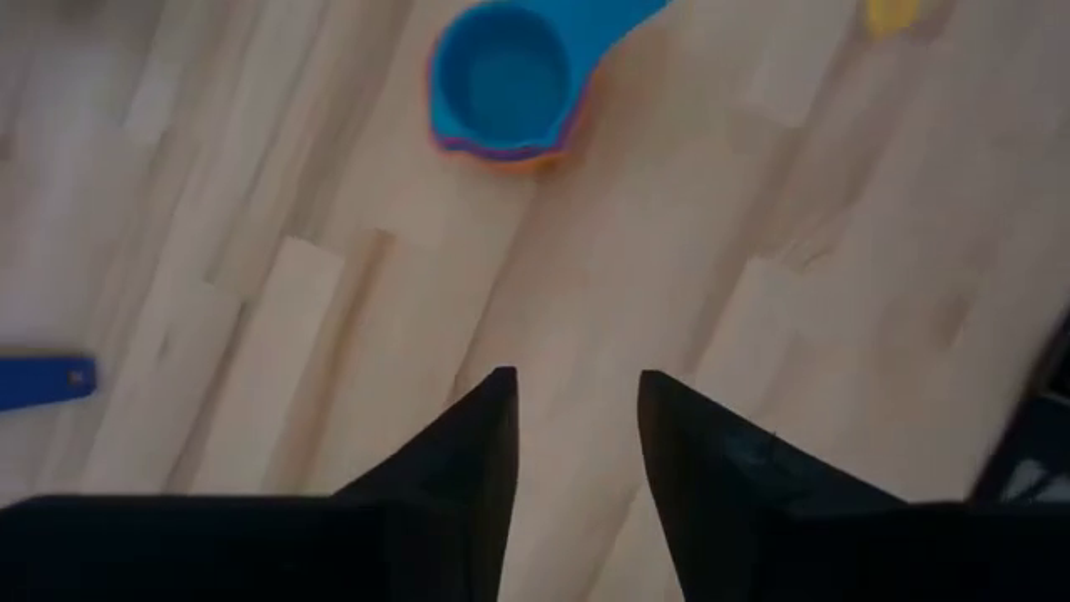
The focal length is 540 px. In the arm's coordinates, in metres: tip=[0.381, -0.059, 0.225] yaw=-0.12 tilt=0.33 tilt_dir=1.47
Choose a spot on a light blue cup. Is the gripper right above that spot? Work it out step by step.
Light blue cup: pixel (522, 49)
Spot straight below the gripper: (558, 329)
Error right in the picture ≈ -0.020 m
Error up in the picture ≈ 0.150 m
Picture right, in the arm's axes = (cos(yaw), sin(yaw)) = (cos(-0.12), sin(-0.12)) = (0.993, -0.120)
Picture up, in the arm's axes = (-sin(yaw), cos(yaw)) = (0.120, 0.993)
Move = error right × picture right + error up × picture up = -0.020 × (0.993, -0.120) + 0.150 × (0.120, 0.993) = (-0.002, 0.151) m
Target = tip + move = (0.381, -0.059) + (-0.002, 0.151) = (0.379, 0.092) m
Length of the move = √((-0.002)² + 0.151²) = 0.151 m
Lined up (within 0.02 m)? 0.151 ≥ 0.02, so no
